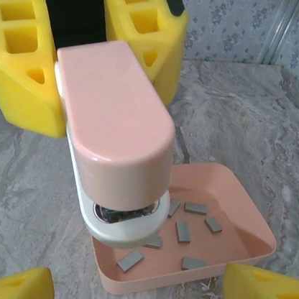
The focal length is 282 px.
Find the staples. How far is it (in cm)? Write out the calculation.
Location: (182, 230)
Edges: (181, 221), (183, 242)
Size in pixels = sqrt((183 - 181)^2 + (242 - 221)^2) = 21 px
Actual size: about 2.5 cm
Distance = focal length * actual size / size in pixels = 282 * 2.5 / 21 = 33.6 cm
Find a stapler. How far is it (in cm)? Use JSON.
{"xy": [116, 122], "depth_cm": 5.9}
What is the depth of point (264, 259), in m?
0.313
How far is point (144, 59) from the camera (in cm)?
9.5
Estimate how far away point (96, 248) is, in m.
0.277
